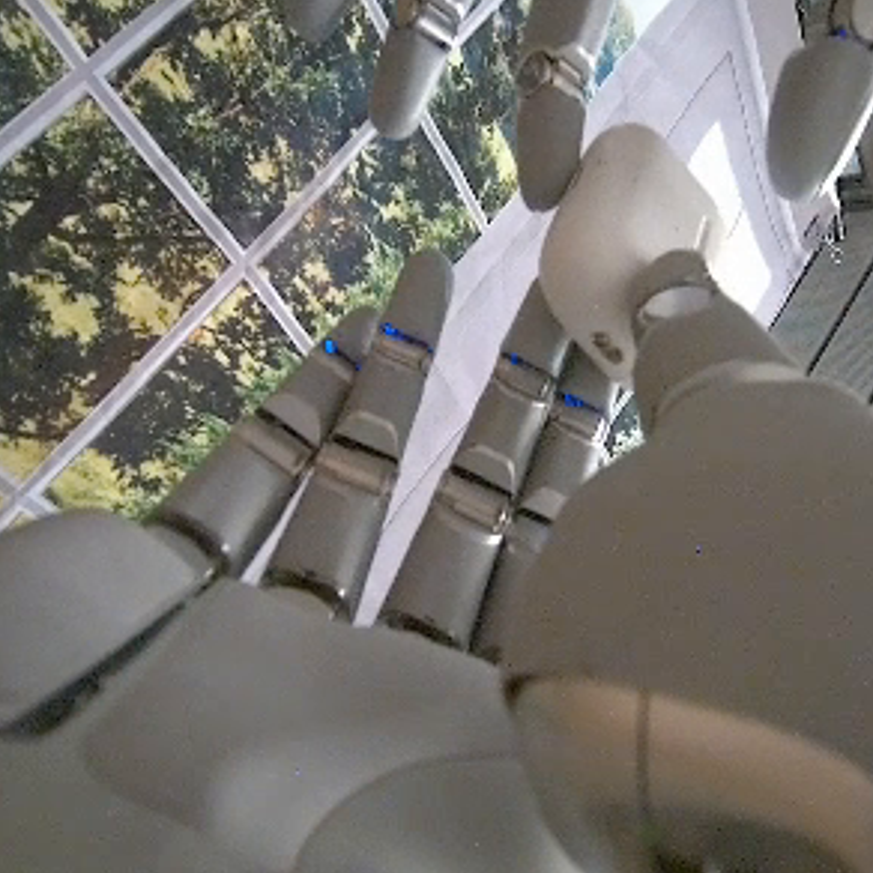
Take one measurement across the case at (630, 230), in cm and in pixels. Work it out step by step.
Physical size ≈ 4.2 cm
Endpoints: (563, 326), (680, 160)
Size in the image = √((680 − 563)² + (326 − 160)²) = 203 px
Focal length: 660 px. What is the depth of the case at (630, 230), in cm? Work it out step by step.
Depth = focal length × physical size ÷ size in the image = 660 × 4.2 ÷ 203 = 13.7 cm
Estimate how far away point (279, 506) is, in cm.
12.1
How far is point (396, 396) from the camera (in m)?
0.14
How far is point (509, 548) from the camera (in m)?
0.13
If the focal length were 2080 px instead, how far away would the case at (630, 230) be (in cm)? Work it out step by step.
Depth = focal length × physical size ÷ size in the image = 2080 × 4.2 ÷ 203 = 43.0 cm
